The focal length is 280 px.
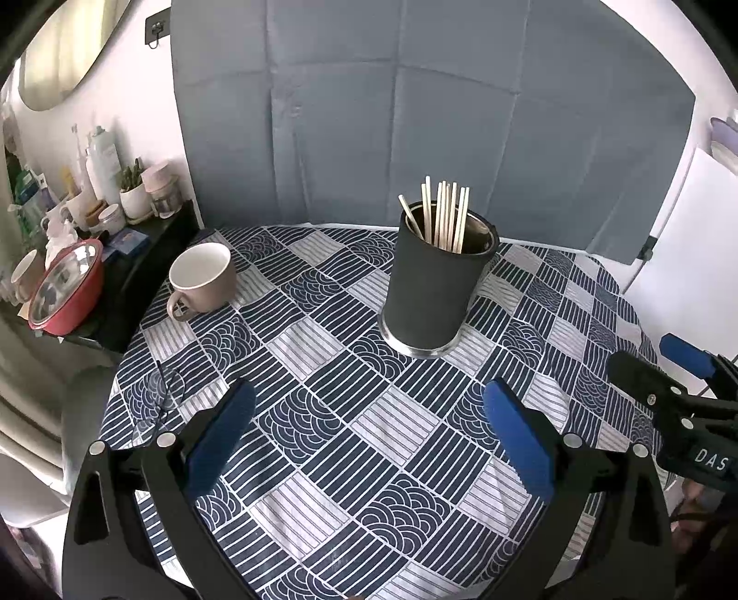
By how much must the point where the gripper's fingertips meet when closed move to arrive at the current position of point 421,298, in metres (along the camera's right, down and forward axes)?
(0.057, -0.037, 0.166)

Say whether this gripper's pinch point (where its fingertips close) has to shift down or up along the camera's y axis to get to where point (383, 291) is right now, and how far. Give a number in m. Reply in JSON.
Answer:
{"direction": "up", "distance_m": 0.049}

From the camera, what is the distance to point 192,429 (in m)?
0.071

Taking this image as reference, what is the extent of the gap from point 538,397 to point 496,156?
403 millimetres

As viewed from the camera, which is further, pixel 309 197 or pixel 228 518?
pixel 309 197

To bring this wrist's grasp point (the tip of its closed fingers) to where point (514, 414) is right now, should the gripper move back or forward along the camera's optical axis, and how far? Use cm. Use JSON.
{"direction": "back", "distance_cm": 4.7}

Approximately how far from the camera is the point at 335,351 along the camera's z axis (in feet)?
1.166

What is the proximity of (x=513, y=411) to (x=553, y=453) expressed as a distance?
0.082ft

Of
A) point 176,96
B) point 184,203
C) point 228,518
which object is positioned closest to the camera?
point 228,518

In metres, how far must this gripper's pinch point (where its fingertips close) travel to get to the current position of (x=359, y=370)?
0.214

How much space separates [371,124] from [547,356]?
455 millimetres

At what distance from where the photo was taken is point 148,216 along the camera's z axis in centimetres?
42.4

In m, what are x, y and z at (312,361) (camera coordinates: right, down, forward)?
(-0.068, 0.075, 0.341)

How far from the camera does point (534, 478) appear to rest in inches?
2.47

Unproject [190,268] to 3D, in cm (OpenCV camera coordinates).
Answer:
(-26.4, -4.8, 36.3)

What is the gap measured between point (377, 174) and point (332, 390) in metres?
0.361

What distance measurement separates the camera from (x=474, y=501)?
0.761 feet

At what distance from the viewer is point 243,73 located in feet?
1.024

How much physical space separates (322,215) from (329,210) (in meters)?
0.018

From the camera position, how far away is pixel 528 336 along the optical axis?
15.35 inches

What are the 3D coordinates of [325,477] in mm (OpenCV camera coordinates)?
(-43, 179, 247)

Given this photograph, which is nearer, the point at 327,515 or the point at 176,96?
the point at 327,515

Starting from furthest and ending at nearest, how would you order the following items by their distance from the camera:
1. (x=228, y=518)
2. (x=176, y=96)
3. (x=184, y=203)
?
1. (x=184, y=203)
2. (x=176, y=96)
3. (x=228, y=518)

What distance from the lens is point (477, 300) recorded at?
1.437 feet

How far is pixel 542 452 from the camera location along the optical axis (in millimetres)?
63

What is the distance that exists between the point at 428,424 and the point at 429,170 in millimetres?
404
